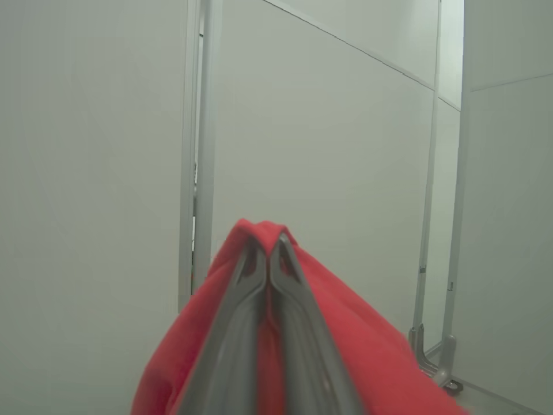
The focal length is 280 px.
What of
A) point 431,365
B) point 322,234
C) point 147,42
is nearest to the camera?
point 147,42

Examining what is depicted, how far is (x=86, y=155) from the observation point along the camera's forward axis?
0.49 metres

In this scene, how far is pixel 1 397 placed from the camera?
41.4cm

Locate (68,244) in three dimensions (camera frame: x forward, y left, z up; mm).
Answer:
(476, 362, -65)

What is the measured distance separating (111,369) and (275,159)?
1.893ft

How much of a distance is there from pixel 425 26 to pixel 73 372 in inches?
57.77

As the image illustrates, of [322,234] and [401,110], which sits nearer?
[322,234]

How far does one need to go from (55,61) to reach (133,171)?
20.9 cm

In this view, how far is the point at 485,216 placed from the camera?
98.1 cm

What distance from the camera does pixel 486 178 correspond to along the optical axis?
98.2 centimetres

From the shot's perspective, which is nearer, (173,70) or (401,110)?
(173,70)

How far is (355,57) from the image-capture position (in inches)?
33.61

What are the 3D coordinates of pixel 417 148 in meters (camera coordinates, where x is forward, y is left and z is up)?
(1.094, -0.543, 0.224)

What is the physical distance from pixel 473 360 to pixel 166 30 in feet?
4.50

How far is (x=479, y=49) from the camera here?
1005 mm

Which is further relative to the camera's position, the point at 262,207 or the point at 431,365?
the point at 431,365

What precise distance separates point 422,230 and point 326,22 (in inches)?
33.68

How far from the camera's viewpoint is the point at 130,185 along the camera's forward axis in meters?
0.54

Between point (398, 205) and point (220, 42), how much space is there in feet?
2.63

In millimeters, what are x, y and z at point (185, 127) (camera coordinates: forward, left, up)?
(591, 189, 166)

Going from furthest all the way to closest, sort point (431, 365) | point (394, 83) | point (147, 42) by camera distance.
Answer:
point (431, 365) > point (394, 83) > point (147, 42)

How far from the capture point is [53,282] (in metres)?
0.46

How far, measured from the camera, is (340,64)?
817 millimetres
